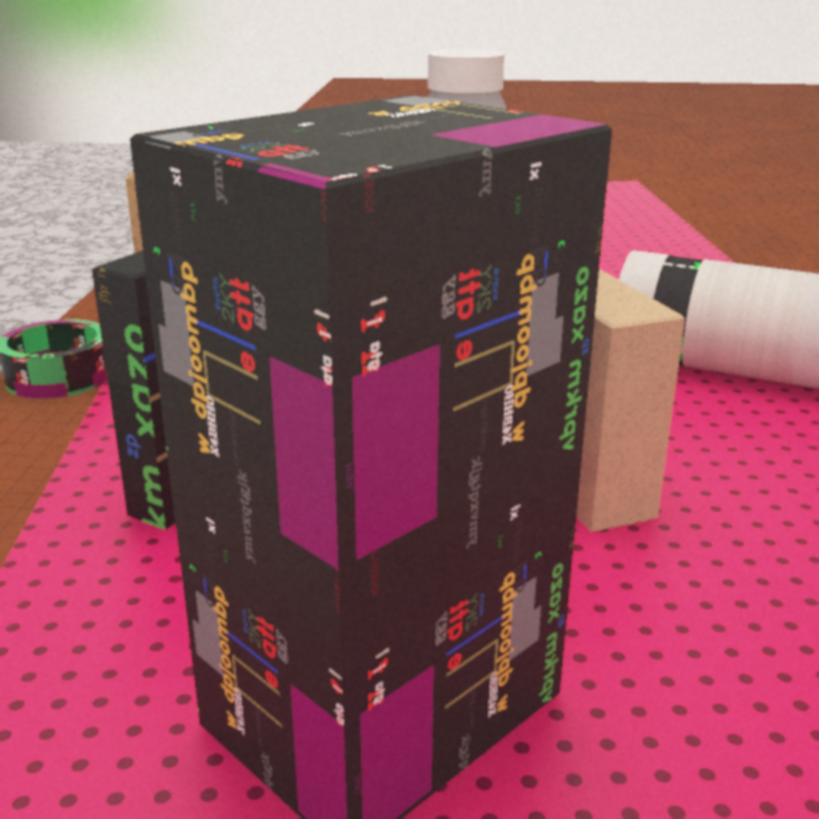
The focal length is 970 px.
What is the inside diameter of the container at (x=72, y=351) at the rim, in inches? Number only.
1.4

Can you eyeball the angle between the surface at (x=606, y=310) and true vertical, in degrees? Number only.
89

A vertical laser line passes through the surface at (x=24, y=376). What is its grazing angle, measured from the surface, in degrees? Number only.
1

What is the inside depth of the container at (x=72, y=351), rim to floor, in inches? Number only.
0.5

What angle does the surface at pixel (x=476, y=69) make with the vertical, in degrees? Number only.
0

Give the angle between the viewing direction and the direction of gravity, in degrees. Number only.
64

